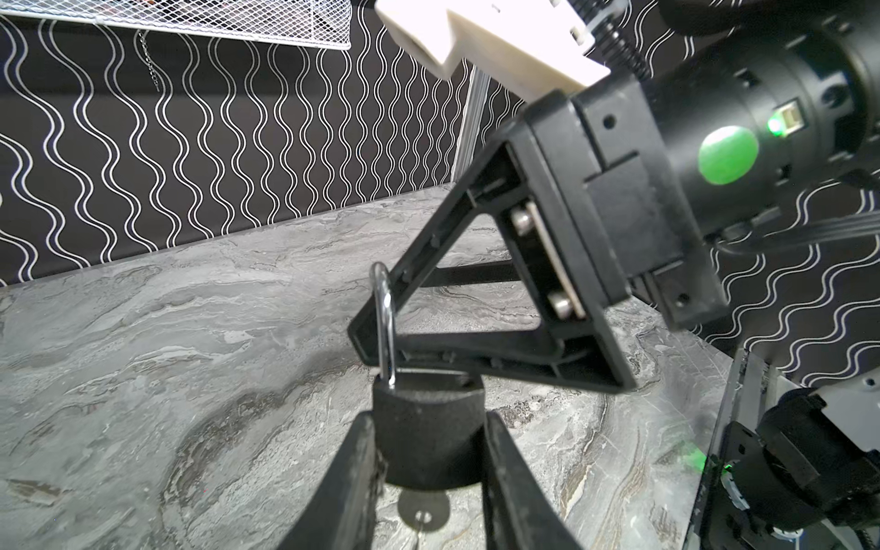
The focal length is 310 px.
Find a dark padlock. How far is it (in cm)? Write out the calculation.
Location: (429, 413)
Opposite edges: (375, 431), (481, 431)
Size in the image = 481 - 375 = 106 px
Physical size ≈ 2.9 cm
Depth = focal length · physical size / size in the image = 310 · 2.9 / 106 = 8.5 cm
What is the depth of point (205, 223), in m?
0.558
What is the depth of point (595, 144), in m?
0.075
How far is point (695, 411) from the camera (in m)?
0.438
